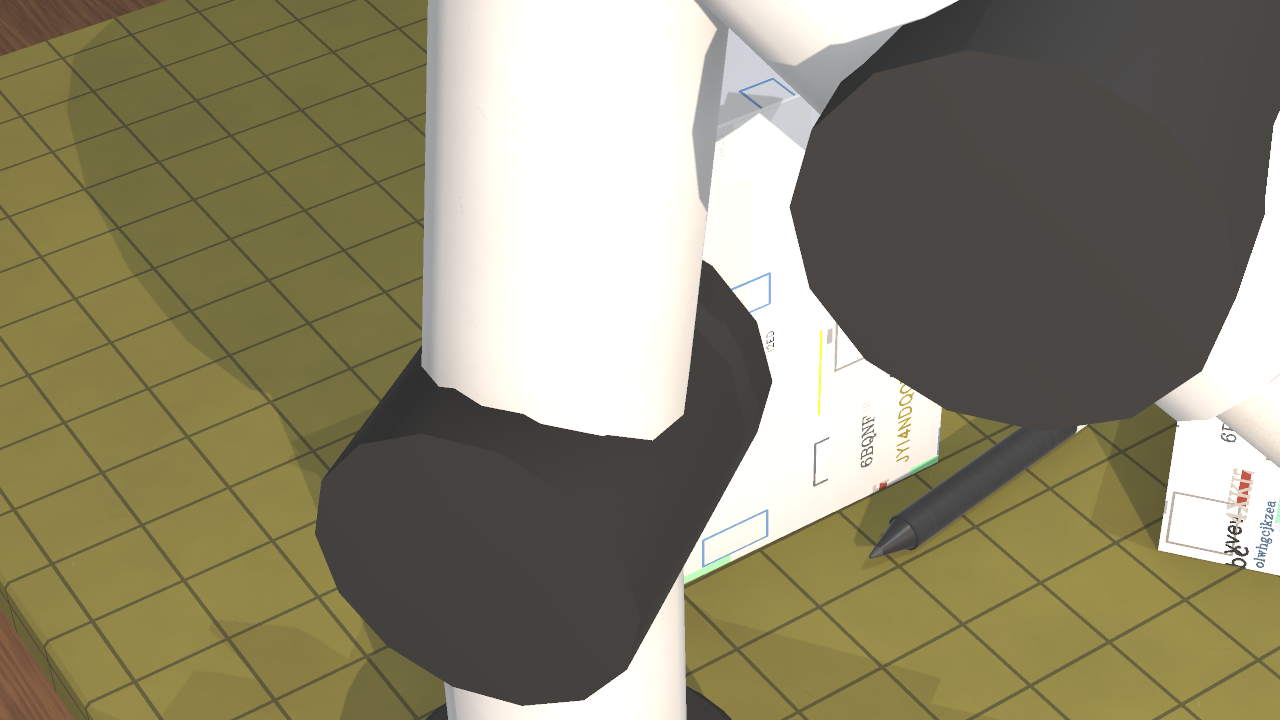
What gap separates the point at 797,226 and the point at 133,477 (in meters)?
0.536

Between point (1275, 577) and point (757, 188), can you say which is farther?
point (1275, 577)

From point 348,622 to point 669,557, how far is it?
292mm

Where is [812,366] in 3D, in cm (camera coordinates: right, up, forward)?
(6.8, -0.3, 95.4)

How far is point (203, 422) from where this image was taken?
1069 millimetres

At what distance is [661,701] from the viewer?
0.789 m

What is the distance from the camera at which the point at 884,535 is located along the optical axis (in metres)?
0.986

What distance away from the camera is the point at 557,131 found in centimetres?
62.1

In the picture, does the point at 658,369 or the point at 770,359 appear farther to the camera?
the point at 770,359

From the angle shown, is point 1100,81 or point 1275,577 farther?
point 1275,577

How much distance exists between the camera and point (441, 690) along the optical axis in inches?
37.04

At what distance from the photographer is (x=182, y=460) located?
3.443 feet

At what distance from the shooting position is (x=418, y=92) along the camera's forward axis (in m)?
1.271

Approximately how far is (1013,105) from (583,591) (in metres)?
0.227

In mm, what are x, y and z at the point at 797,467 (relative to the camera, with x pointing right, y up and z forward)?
(64, -43, 983)

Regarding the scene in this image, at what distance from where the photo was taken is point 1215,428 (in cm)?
94.2

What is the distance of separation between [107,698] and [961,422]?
0.379 m
